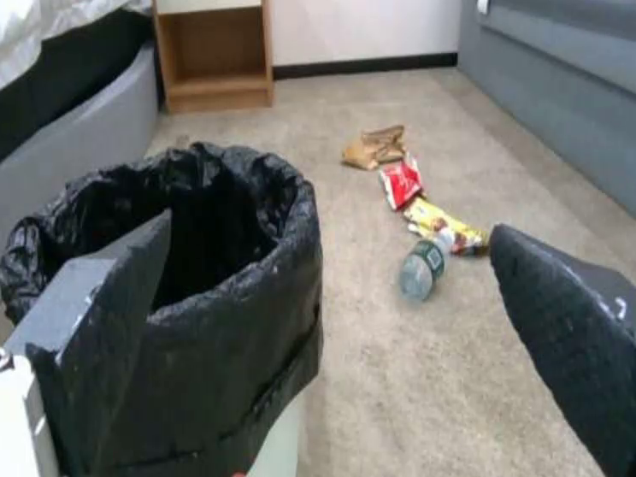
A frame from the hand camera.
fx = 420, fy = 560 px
Which is further off, the spot at pixel (562, 72) or the bin at pixel (186, 315)?
1: the spot at pixel (562, 72)
2: the bin at pixel (186, 315)
1: the spot at pixel (562, 72)
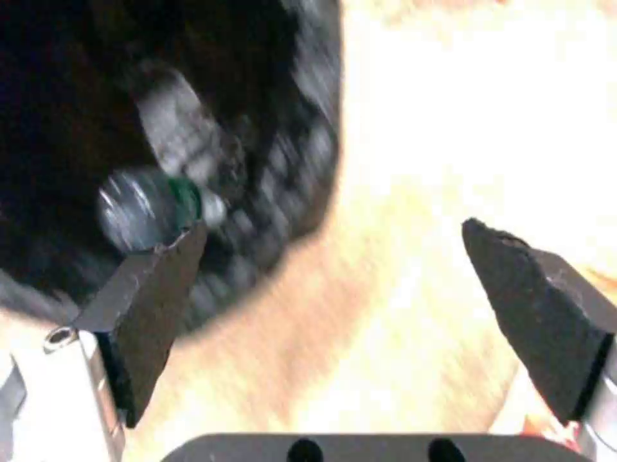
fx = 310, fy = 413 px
Which is further off, the spot at pixel (429, 95) or the spot at pixel (190, 412)?
1: the spot at pixel (190, 412)
2: the spot at pixel (429, 95)
2: the spot at pixel (429, 95)
